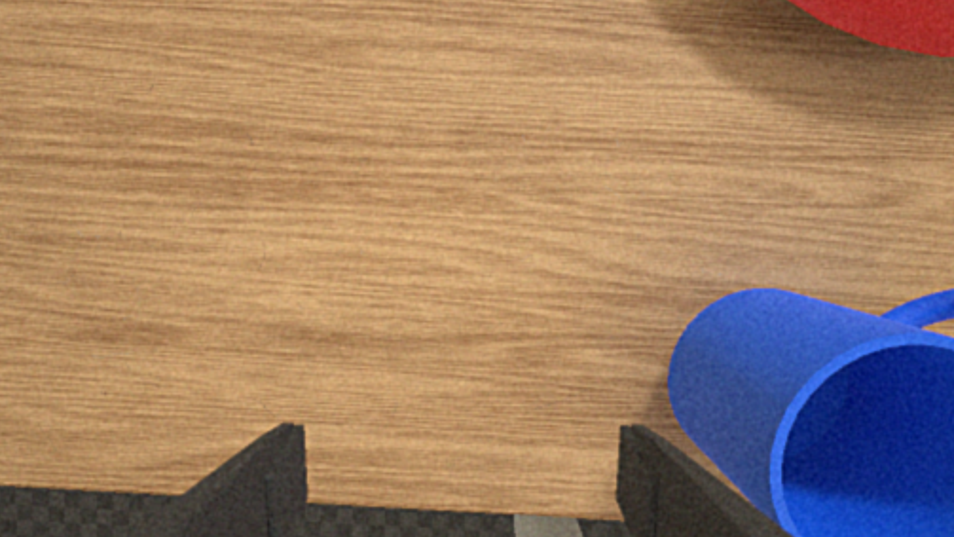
[INFO] the mug at x=879, y=431 sideways correction (cm): right 14.8
[INFO] which closer to hand, the surface at x=281, y=323 or the surface at x=738, y=171: surface at x=281, y=323
[INFO] the surface at x=232, y=40 left or right of hand: left
[INFO] fingertip plane to the mug at x=879, y=431 (cm): 8.0
